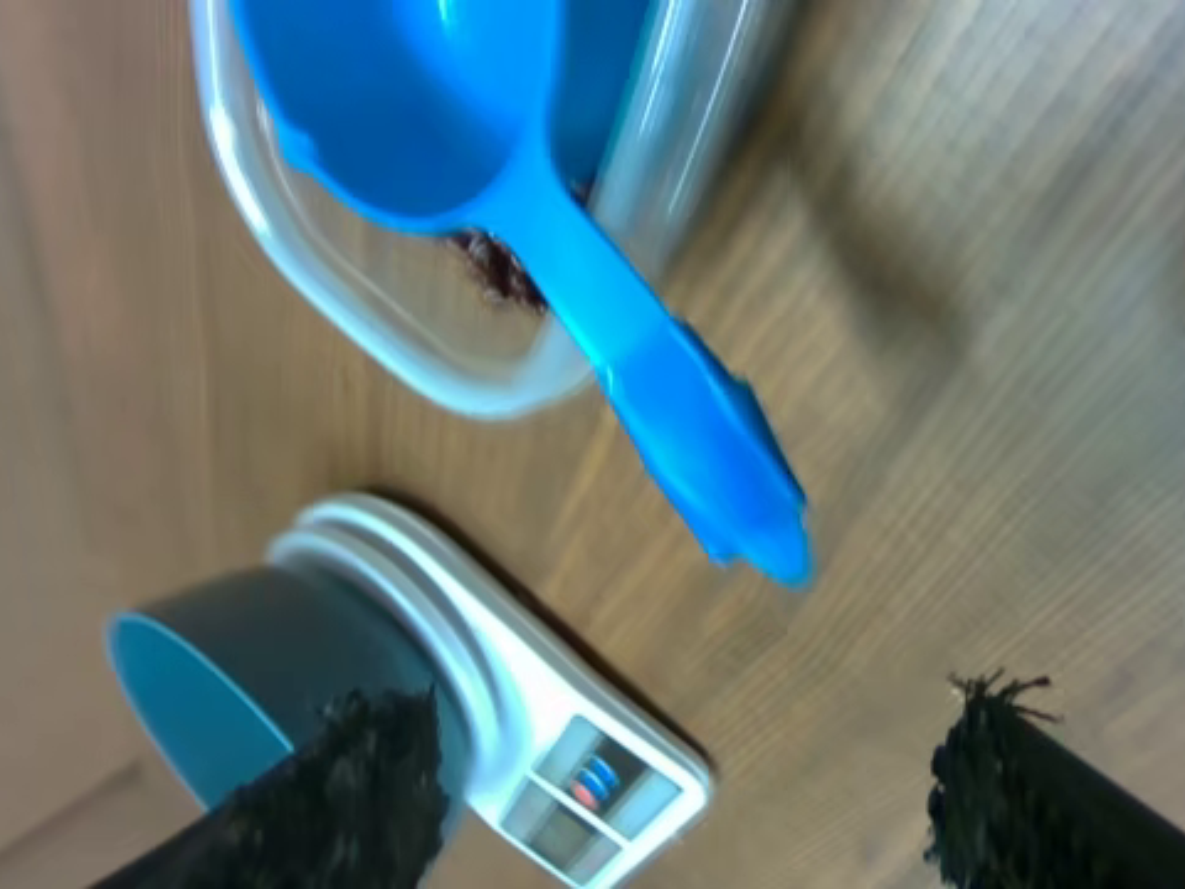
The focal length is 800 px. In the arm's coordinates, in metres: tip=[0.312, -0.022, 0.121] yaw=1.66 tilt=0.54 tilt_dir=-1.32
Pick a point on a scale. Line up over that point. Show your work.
Scale: at (591, 786)
Going straight down, the gripper lands at: (979, 358)
Error right in the picture: about -0.119 m
Error up in the picture: about -0.215 m
Picture right, in the arm's axes = (cos(yaw), sin(yaw)) = (cos(1.66), sin(1.66)) = (-0.089, 0.996)
Picture up, in the arm's axes = (-sin(yaw), cos(yaw)) = (-0.996, -0.089)
Move = error right * picture right + error up * picture up = -0.119 * (-0.089, 0.996) + (-0.215) * (-0.996, -0.089) = (0.225, -0.099) m
Goal = tip + move = (0.312, -0.022) + (0.225, -0.099) = (0.537, -0.121) m
Length of the move = sqrt(0.225^2 + (-0.099)^2) = 0.246 m
Lined up to begin with (within 0.02 m)? 0.246 >= 0.02, so no
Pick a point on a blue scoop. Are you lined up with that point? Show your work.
Blue scoop: at (415, 87)
Going straight down, the gripper lands at: (979, 358)
Error right in the picture: about -0.129 m
Error up in the picture: about 0.057 m
Picture right, in the arm's axes = (cos(yaw), sin(yaw)) = (cos(1.66), sin(1.66)) = (-0.089, 0.996)
Picture up, in the arm's axes = (-sin(yaw), cos(yaw)) = (-0.996, -0.089)
Move = error right * picture right + error up * picture up = -0.129 * (-0.089, 0.996) + 0.057 * (-0.996, -0.089) = (-0.045, -0.134) m
Goal = tip + move = (0.312, -0.022) + (-0.045, -0.134) = (0.267, -0.156) m
Length of the move = sqrt((-0.045)^2 + (-0.134)^2) = 0.141 m
Lined up (within 0.02 m)? 0.141 >= 0.02, so no
